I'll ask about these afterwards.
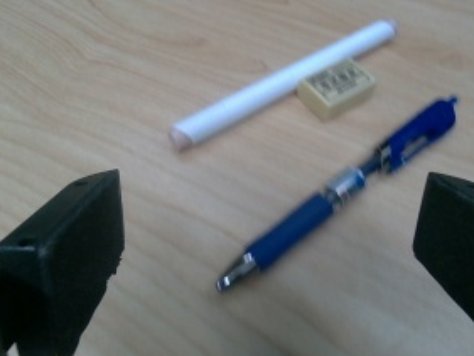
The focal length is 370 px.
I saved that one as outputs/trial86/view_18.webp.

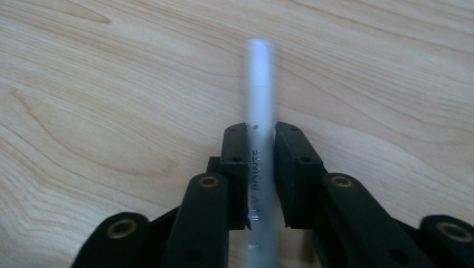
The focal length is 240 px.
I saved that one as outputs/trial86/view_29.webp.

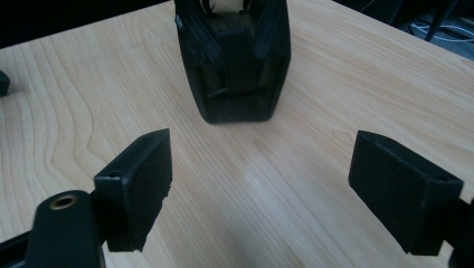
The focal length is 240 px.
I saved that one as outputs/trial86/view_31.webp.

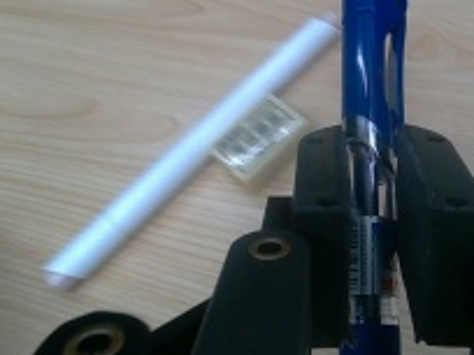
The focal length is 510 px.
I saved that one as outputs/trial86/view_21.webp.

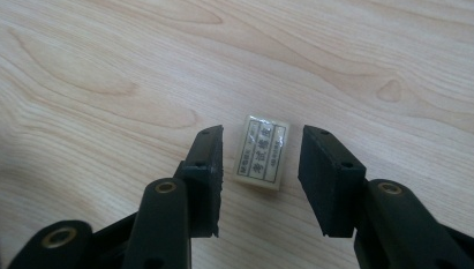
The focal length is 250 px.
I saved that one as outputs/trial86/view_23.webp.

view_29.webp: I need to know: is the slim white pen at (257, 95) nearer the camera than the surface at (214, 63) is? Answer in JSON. {"answer": true}
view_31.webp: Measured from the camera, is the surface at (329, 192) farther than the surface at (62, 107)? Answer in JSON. {"answer": false}
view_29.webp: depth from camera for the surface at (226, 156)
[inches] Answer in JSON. {"answer_in": 3.1}
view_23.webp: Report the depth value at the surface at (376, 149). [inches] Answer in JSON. {"answer_in": 5.0}
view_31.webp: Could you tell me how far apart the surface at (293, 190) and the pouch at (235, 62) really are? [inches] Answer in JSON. {"answer_in": 3.6}
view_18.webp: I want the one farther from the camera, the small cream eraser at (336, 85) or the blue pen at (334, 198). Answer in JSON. {"answer": "small cream eraser"}
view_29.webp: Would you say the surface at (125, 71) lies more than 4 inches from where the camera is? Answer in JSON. {"answer": true}
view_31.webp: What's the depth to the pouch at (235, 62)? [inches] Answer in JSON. {"answer_in": 6.0}
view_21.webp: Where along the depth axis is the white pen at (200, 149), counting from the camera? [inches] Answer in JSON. {"answer_in": 7.6}
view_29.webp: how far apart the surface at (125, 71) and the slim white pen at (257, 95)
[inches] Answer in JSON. {"answer_in": 2.9}
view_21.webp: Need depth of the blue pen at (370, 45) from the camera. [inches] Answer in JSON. {"answer_in": 4.4}
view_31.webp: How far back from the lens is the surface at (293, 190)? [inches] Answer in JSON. {"answer_in": 6.4}
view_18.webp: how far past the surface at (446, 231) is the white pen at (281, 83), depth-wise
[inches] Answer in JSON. {"answer_in": 3.8}
